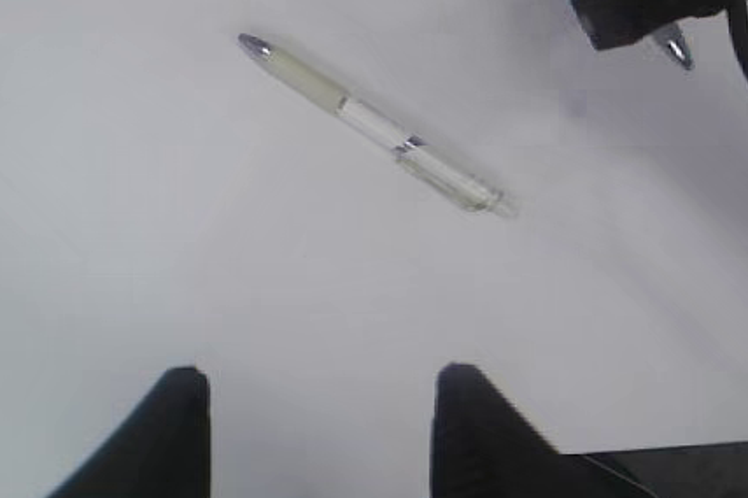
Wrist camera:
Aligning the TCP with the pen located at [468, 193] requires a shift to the right.
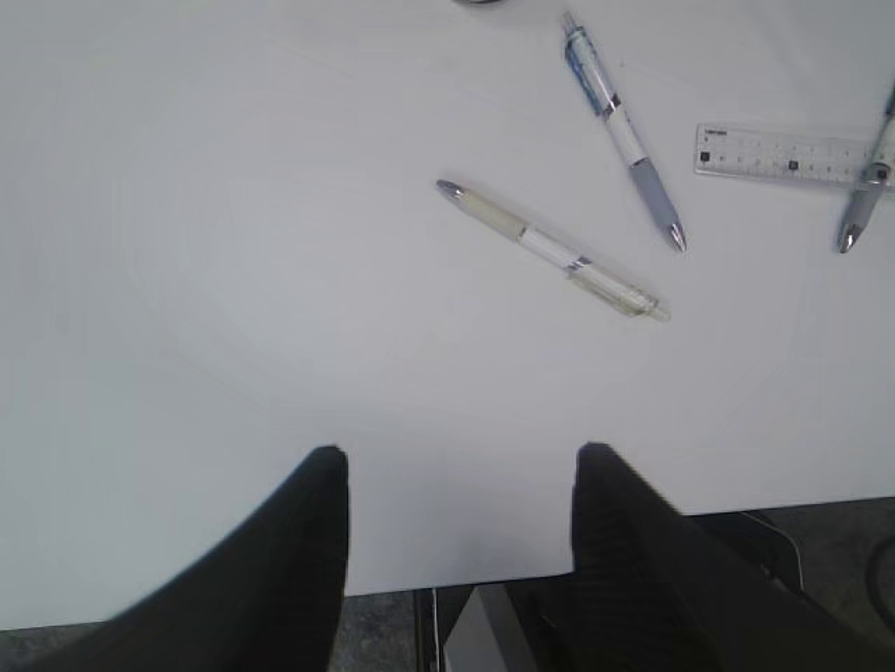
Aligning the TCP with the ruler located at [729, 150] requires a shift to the right.
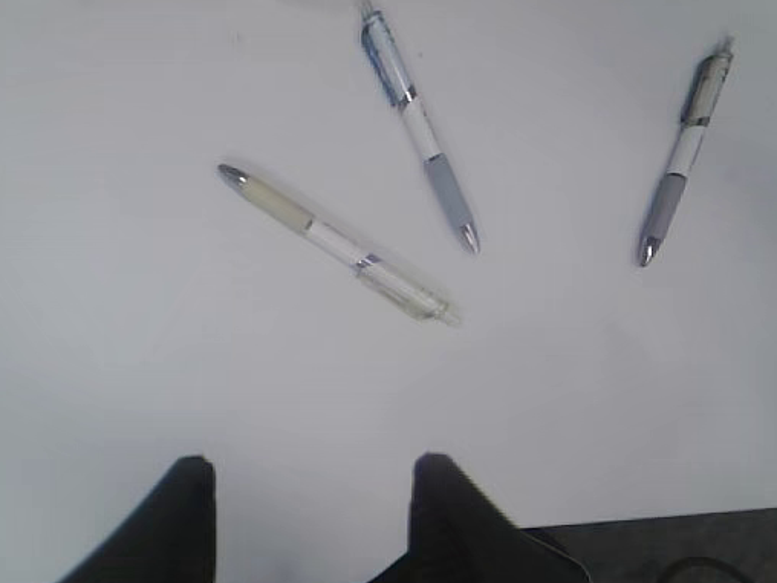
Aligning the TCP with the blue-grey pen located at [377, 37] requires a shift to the right.
